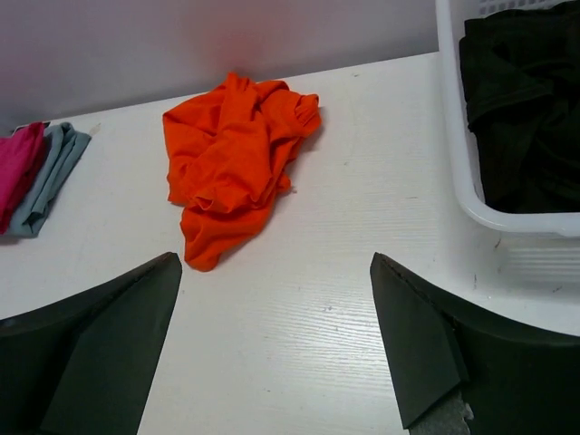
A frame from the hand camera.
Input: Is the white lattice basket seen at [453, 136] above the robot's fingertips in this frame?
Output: yes
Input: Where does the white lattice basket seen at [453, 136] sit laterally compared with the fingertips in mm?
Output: right 142
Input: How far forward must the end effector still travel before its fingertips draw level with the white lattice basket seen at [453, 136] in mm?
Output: 163
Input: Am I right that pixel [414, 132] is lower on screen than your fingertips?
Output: no
